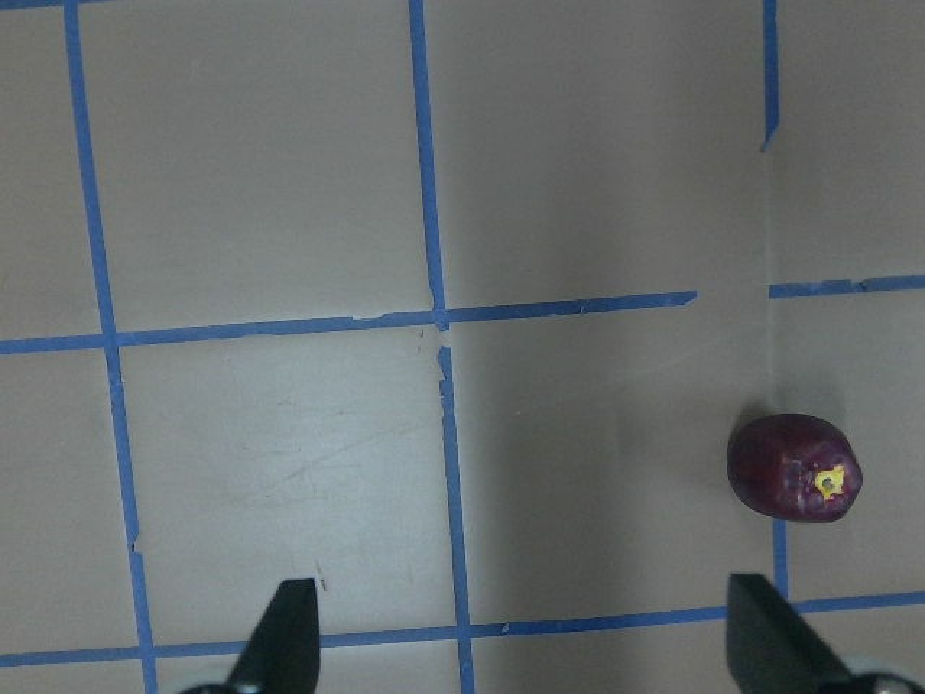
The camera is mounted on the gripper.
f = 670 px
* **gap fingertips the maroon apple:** 33.4 centimetres
